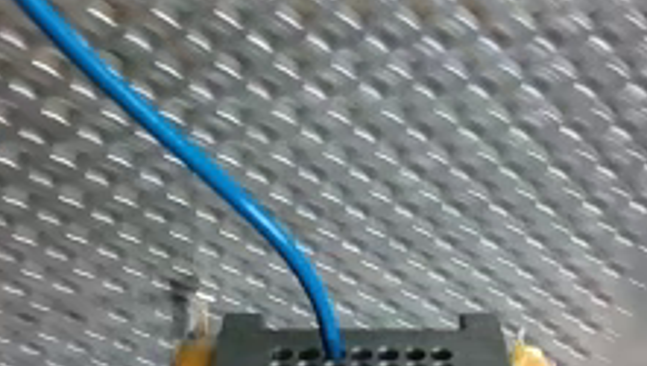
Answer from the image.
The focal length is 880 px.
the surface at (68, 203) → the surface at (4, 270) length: 0.048 meters
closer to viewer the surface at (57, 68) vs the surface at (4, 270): the surface at (57, 68)
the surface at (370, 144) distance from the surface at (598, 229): 0.116 meters
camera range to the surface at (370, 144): 0.338 meters
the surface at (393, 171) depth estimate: 0.348 meters
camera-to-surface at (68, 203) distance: 0.344 meters
